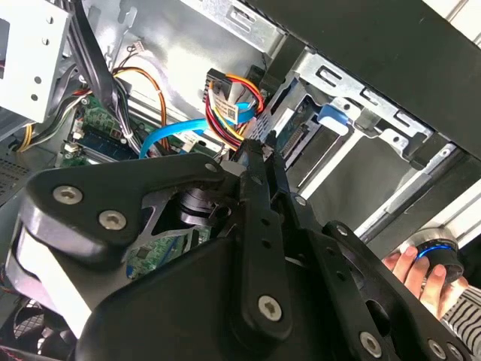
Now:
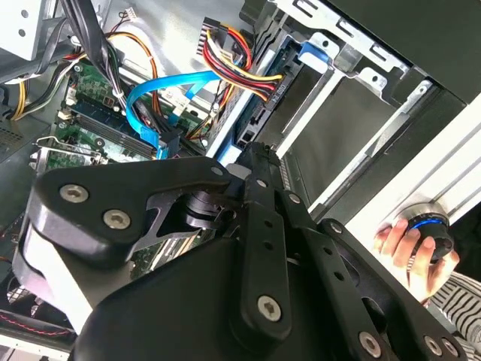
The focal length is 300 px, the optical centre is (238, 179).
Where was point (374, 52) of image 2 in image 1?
[398, 118]
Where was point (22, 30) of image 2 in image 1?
[35, 95]
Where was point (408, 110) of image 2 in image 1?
[430, 171]
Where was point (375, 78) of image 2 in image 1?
[396, 139]
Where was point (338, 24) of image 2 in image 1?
[362, 93]
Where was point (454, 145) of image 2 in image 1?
hidden
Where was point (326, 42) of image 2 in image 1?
[348, 105]
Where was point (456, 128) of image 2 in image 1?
hidden
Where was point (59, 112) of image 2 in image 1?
[66, 144]
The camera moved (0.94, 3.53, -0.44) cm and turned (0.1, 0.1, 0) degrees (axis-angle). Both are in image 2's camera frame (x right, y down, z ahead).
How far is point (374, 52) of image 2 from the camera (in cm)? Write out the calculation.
In image 1: (398, 118)
Lens distortion: small
Without the rotation = (398, 118) rotated by (-0.1, -0.1, 0) degrees = (397, 119)
Parallax in y = 119 - 52 = 67 px
Pixels from centre = 119 - 179 = -60 px
Depth = (focal length × move down - pixels from centre × move ahead) / parallax = (300 × 3.53 - (-60) × (-0.44)) / 67 = (1059 - 26.4) / 67 = 1032.6 / 67 = 15.4 cm
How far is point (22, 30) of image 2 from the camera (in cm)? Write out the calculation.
In image 1: (35, 95)
Lens distortion: small
Without the rotation = (35, 95) rotated by (-0.1, -0.1, 0) degrees = (34, 95)
Parallax in y = 95 - 30 = 65 px
Pixels from centre = 95 - 179 = -84 px
Depth = (focal length × move down - pixels from centre × move ahead) / parallax = (300 × 3.53 - (-84) × (-0.44)) / 65 = (1059 - 36.96) / 65 = 1022.04 / 65 = 15.7 cm
